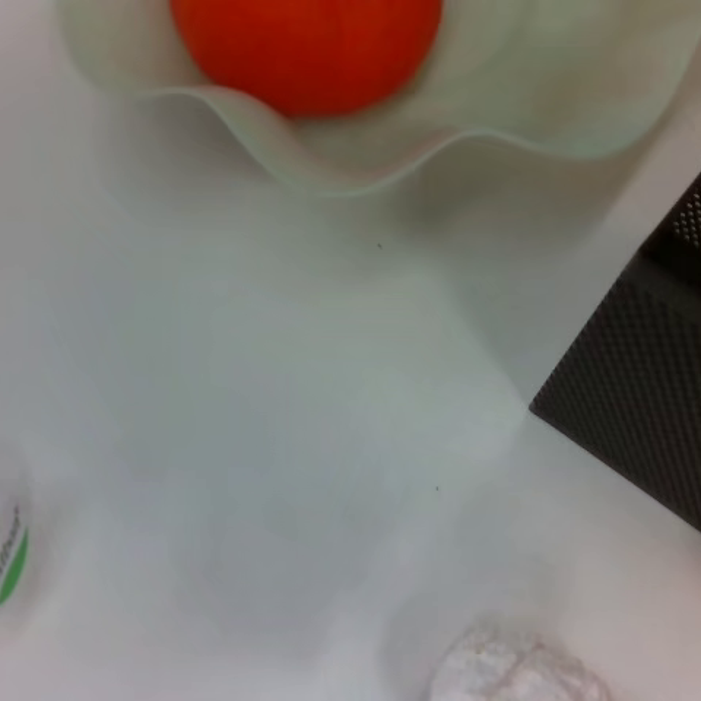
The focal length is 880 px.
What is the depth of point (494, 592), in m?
0.24
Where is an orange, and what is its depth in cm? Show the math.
Pixel: (313, 57)
Endpoints: (194, 58), (424, 58)
Span in the image = 424 - 194 = 230 px
Physical span ≈ 6.9 cm
Distance = focal length · physical span / span in the image = 880 · 6.9 / 230 = 26.4 cm
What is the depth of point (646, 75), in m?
0.23
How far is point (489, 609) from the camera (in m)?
0.24
